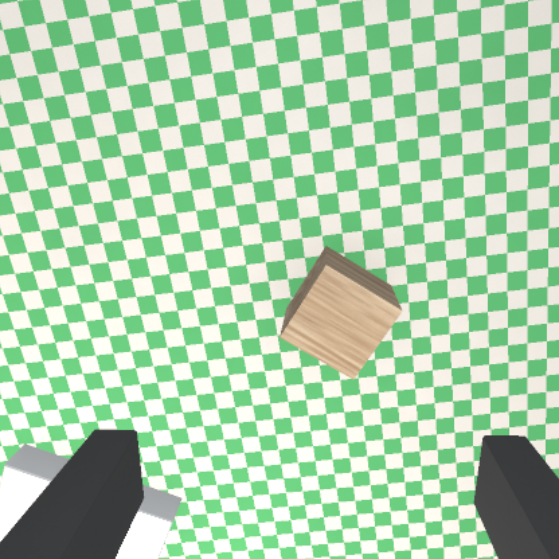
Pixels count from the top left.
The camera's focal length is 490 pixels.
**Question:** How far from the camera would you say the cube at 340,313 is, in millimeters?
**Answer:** 224 mm

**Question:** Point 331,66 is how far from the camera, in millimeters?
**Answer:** 234 mm

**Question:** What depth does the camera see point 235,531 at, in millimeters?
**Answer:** 315 mm

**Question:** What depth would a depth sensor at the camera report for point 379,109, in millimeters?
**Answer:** 237 mm

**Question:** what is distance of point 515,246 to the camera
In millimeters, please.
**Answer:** 249 mm

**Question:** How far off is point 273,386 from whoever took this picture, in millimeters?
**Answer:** 284 mm

